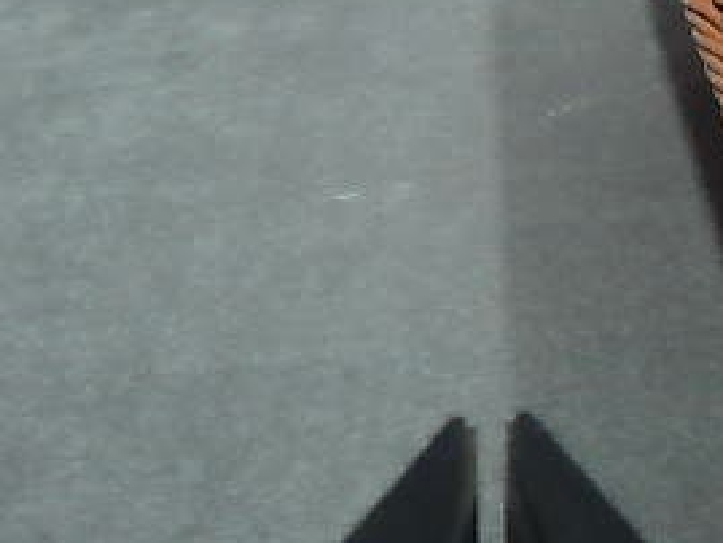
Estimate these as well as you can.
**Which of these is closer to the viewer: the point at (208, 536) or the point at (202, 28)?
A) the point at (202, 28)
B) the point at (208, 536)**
B

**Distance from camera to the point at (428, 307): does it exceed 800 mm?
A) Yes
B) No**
B

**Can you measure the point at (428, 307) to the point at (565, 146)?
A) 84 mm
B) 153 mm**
A

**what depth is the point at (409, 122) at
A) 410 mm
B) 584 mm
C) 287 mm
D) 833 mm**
A

